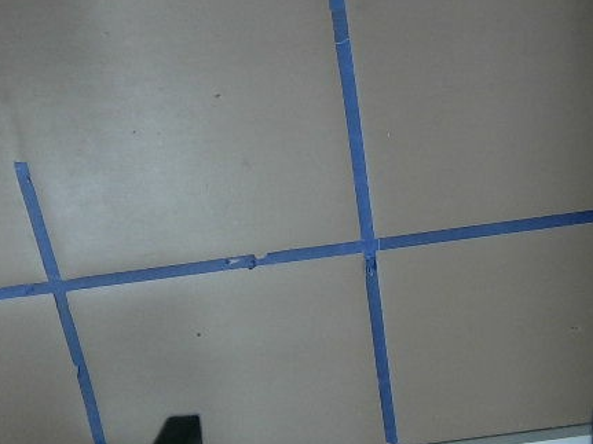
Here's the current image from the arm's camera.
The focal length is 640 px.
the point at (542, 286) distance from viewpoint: 497 millimetres
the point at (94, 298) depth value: 520 millimetres
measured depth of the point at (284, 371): 534 millimetres
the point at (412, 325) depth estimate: 514 millimetres
